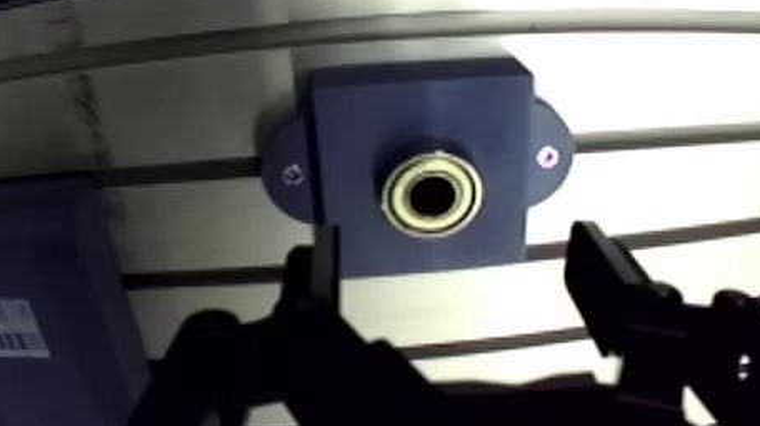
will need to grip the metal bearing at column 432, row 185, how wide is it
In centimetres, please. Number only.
3.5
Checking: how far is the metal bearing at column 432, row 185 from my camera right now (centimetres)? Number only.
22.0
